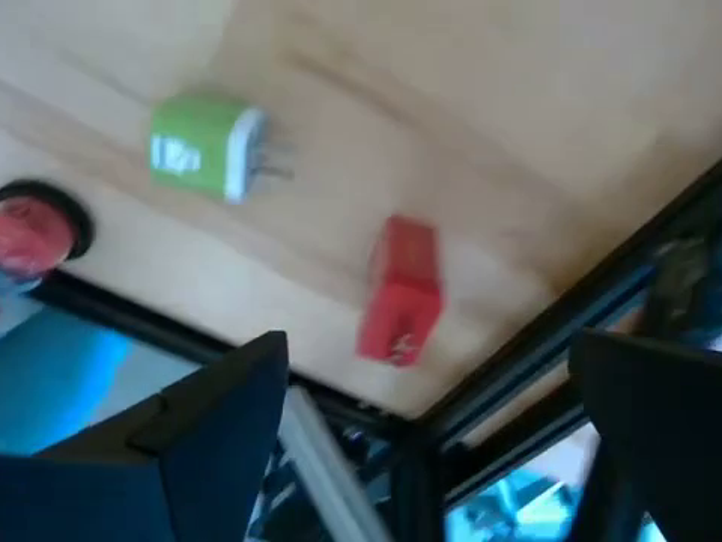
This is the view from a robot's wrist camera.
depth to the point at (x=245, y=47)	20 centimeters
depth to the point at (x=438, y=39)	19 centimeters
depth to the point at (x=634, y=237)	23 centimeters
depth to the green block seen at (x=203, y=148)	19 centimeters
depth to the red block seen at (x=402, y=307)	21 centimeters
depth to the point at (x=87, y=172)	24 centimeters
